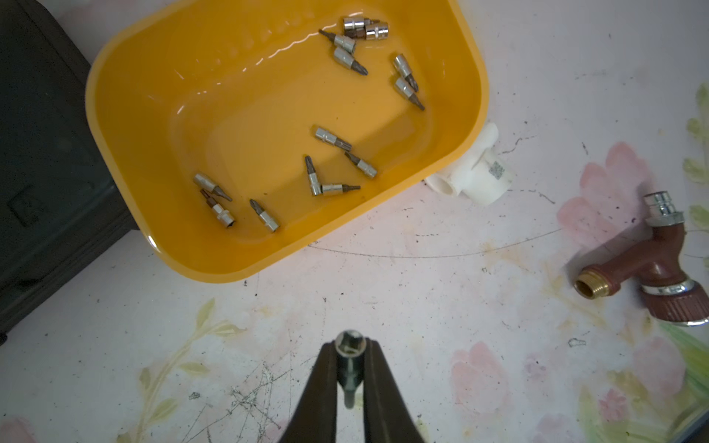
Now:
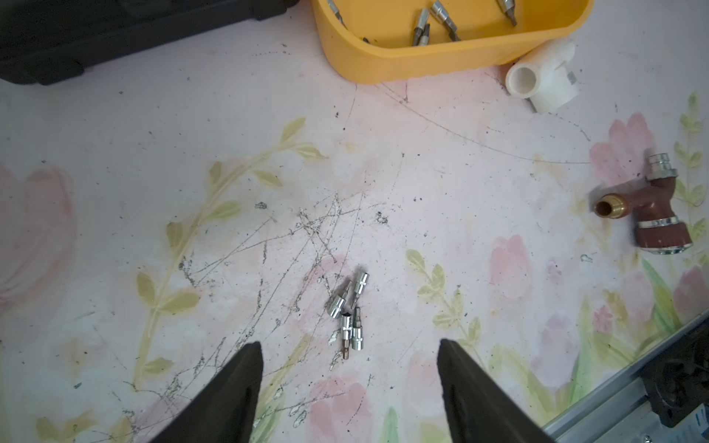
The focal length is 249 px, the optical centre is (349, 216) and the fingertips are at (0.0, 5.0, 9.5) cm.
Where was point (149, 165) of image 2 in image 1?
[86, 391]
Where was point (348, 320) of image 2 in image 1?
out of view
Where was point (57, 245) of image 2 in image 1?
out of view
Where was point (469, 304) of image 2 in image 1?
[436, 431]
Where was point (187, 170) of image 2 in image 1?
[119, 385]
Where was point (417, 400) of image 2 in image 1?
out of view
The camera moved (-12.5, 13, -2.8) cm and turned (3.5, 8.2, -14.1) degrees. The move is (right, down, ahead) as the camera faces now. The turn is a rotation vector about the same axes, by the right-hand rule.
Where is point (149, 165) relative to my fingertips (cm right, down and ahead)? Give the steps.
Match in image 1: (86, 391)
Lens distortion: small
With the camera's turn undone = (86, 391) rotated by (-3.5, -8.2, 14.1) degrees = (-69, 361)
Shift in x = -69 - 149 = -218 px
Pixels from centre = -69 - 349 = -418 px
Depth = (focal length · move right - pixels from centre · move ahead) / shift = (249 · (-12.5) - (-418) · (-2.8)) / (-218) = (-3112.5 - 1170.4) / (-218) = -4282.9 / (-218) = 19.6 cm
Right of the camera ≈ -15.8 cm
Down from the camera ≈ -3.7 cm
From the fingertips = (right, down, depth) - fingertips = (-15.8, -3.7, 19.6) - (0.0, 5.0, 9.5) = (-15.8, -8.7, 10.1) cm
Between the fingers? no
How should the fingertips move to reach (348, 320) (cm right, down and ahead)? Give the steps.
Match in image 1: out of view, so can't triangulate
Estimated depth ≈ 22.0 cm
Right of the camera ≈ -0.1 cm
Down from the camera ≈ 8.6 cm
From the fingertips = (right, down, depth) - fingertips = (-0.1, 8.6, 22.0) - (0.0, 5.0, 9.5) = (-0.1, 3.6, 12.5) cm
Between the fingers? no
